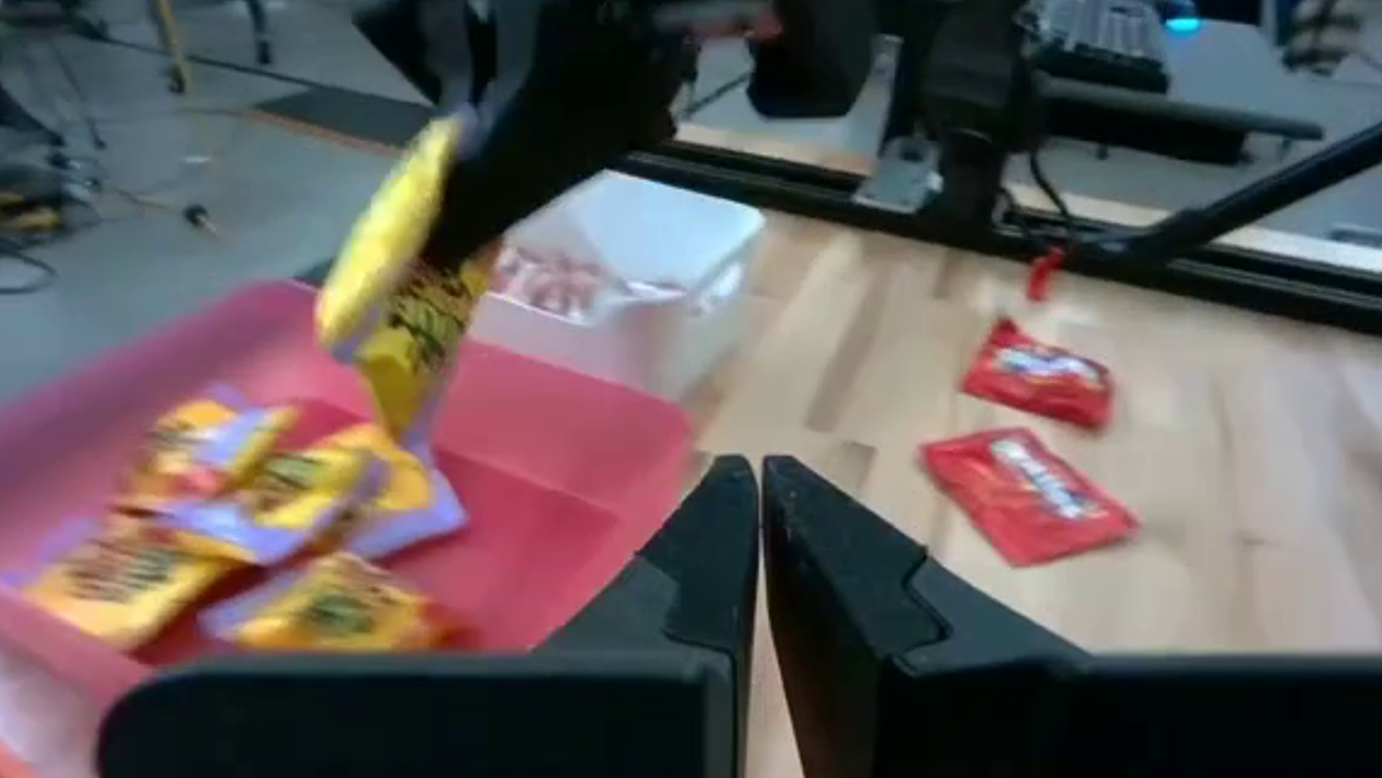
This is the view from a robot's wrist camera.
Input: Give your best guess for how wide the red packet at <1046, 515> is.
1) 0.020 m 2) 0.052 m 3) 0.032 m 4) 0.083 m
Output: 4)
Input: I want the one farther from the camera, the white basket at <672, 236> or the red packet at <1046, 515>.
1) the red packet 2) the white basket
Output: 2)
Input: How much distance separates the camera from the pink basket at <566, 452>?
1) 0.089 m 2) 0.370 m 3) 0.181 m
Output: 2)
